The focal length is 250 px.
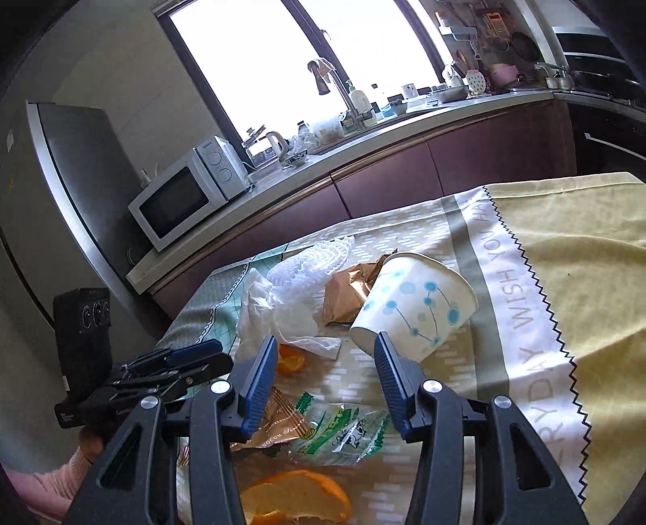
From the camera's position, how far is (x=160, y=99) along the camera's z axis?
2.613 feet

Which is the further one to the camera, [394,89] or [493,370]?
[394,89]

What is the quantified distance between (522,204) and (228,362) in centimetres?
37.8

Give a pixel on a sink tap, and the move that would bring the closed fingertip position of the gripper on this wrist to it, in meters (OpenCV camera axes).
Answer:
(320, 81), offset (-0.016, -0.837, 0.637)

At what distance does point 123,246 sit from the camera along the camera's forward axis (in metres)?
0.705

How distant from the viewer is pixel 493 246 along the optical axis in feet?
0.713

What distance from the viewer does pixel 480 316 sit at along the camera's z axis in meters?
0.172

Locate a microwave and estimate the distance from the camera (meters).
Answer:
[182, 194], 0.763 meters

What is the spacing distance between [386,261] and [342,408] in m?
0.128

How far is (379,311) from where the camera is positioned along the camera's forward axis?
0.161 metres

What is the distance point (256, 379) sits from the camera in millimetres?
87

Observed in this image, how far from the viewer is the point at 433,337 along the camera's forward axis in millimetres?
151

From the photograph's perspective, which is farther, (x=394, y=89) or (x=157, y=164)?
(x=394, y=89)

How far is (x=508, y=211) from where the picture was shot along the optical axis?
24.2 cm

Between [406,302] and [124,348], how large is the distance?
3.238ft

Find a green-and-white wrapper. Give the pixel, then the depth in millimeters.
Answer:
[339,432], 137 millimeters

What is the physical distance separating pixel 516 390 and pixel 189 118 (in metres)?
1.418

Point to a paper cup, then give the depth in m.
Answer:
(416, 311), 0.154 m

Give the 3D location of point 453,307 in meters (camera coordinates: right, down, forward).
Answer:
(0.091, 0.020, 0.158)

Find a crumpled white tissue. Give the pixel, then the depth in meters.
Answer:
(259, 307), 0.222 meters

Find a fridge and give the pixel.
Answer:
(69, 170)

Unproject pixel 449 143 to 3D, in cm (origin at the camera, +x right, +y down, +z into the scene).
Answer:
(42.0, -46.1, 66.6)

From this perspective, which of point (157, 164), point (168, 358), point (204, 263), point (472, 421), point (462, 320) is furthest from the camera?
point (157, 164)
